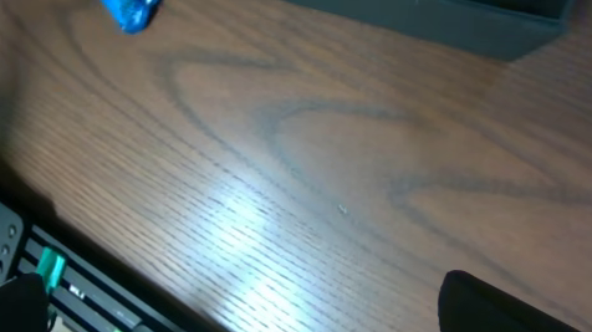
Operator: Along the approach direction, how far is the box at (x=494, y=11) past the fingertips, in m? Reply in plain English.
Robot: The fingertips would draw level with the box at (x=494, y=11) after a forward move of 0.112 m.
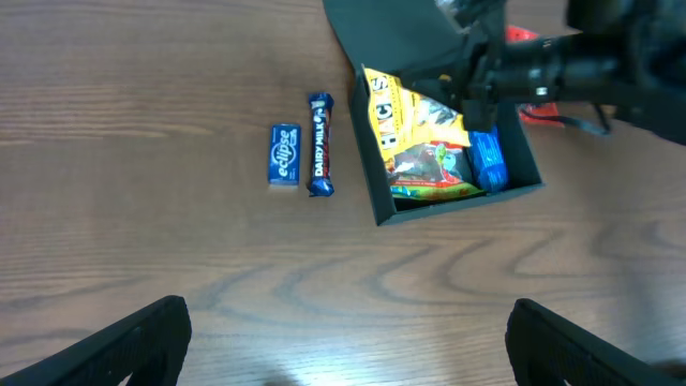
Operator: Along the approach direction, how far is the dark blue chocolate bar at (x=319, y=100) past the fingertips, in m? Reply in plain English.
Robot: The fingertips would draw level with the dark blue chocolate bar at (x=319, y=100) after a forward move of 0.409 m.
